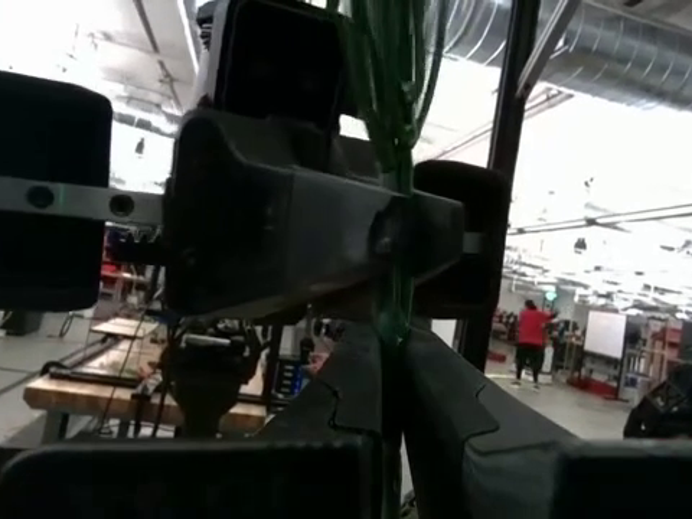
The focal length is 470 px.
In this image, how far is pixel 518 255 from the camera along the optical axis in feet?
15.975

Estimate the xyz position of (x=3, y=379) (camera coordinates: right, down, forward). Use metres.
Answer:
(-2.776, 0.977, 3.756)

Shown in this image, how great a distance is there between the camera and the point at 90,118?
0.133 m

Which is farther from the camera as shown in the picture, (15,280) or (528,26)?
(528,26)

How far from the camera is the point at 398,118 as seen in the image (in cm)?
9.6

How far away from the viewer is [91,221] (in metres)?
0.137

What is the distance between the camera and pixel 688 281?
173.17 inches

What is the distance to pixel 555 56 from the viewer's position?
2.420m

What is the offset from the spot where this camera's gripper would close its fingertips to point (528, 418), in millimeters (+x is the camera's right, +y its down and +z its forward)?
(14, 2, -46)

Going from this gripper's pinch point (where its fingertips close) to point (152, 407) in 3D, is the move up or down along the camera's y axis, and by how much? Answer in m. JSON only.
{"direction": "down", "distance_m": 0.471}

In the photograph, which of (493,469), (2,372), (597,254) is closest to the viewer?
(493,469)

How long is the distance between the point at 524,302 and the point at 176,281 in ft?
17.079

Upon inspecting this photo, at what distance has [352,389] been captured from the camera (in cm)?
7.1

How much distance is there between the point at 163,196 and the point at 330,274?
0.214 ft

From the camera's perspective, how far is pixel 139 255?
0.131 metres

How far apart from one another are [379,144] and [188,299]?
0.065 meters

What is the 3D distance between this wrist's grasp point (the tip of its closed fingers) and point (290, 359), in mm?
2521

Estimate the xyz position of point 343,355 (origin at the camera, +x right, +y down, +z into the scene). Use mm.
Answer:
(0, 17, 85)

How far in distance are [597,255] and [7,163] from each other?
17.004 ft

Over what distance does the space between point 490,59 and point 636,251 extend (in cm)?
303.8

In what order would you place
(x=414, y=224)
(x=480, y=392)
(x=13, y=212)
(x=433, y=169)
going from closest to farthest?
(x=480, y=392) → (x=414, y=224) → (x=13, y=212) → (x=433, y=169)

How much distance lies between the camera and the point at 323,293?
0.334ft

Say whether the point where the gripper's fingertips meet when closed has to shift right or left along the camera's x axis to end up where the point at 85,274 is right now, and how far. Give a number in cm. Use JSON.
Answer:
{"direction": "left", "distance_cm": 9.0}

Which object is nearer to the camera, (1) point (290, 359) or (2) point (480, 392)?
(2) point (480, 392)

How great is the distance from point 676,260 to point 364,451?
5.376 metres

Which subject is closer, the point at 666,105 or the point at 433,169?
the point at 433,169

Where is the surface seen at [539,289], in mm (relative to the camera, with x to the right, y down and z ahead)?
(2044, 312, 4896)
